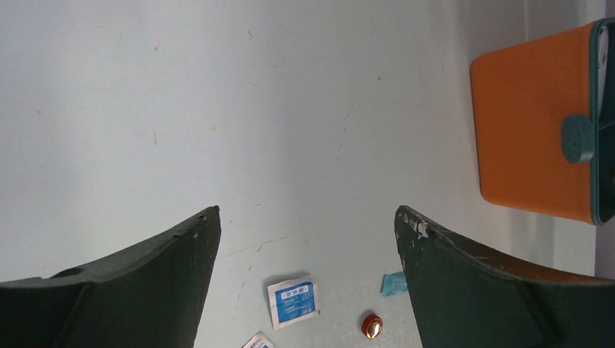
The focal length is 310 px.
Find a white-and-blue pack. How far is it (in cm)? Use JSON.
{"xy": [293, 293], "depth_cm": 29.8}
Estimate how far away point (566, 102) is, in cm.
31.9
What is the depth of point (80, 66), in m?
0.21
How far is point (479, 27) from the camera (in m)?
0.41
